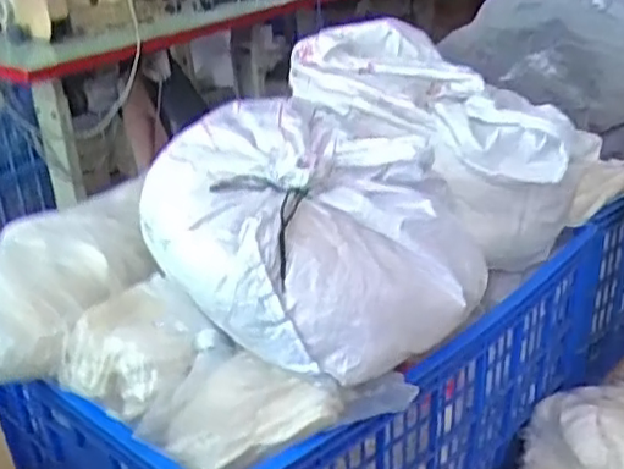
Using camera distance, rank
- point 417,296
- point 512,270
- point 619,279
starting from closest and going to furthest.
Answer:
point 417,296
point 512,270
point 619,279

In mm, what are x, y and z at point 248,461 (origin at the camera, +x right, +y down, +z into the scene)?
(-83, 295, 1021)

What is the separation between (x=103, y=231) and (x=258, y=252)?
433 mm

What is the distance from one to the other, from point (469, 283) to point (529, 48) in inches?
27.10

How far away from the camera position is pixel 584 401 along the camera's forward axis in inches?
59.82

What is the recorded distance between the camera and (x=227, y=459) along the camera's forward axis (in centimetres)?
101.4

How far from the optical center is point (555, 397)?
5.167 ft

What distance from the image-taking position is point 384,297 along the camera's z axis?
1077 millimetres

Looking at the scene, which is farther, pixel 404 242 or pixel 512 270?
pixel 512 270

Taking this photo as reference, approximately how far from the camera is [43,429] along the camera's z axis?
1.297 meters

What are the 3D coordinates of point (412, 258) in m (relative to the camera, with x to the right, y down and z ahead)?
(0.144, 0.034, 1.130)

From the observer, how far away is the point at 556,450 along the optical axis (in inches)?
59.00

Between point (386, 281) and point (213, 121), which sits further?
point (213, 121)

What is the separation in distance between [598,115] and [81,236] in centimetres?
114.7

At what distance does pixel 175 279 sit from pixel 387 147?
363 millimetres

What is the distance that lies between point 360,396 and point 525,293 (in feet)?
1.408

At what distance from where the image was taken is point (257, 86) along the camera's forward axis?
2.535 m

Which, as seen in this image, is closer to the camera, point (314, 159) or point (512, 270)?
point (314, 159)

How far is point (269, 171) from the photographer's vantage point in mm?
1089

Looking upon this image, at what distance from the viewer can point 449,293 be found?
115.6 centimetres

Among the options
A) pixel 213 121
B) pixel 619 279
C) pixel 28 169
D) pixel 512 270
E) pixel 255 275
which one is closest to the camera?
pixel 255 275

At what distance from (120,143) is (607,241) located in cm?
160.5

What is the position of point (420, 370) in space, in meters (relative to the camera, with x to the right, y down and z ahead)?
(0.163, 0.204, 1.177)
